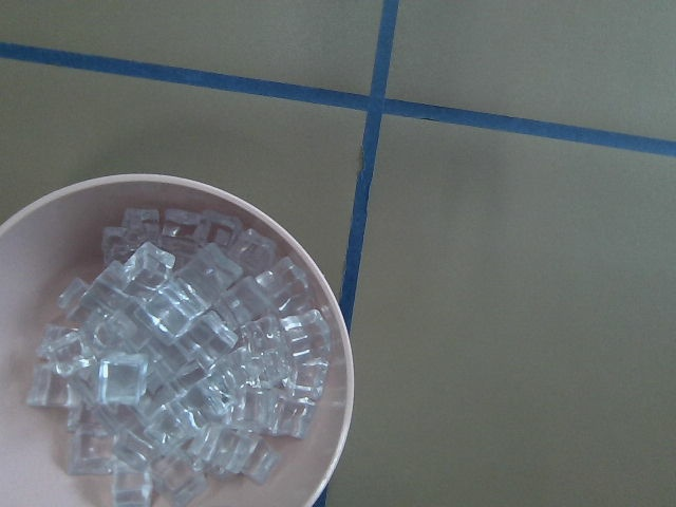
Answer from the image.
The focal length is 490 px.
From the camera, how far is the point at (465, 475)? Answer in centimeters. 33.9 cm.
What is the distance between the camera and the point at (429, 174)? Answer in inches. 12.8 in.
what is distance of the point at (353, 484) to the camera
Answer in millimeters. 338 mm.
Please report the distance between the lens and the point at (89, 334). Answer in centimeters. 27.7 cm.
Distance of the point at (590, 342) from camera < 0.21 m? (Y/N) N.
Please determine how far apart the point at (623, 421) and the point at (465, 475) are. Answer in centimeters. 11.7 cm.
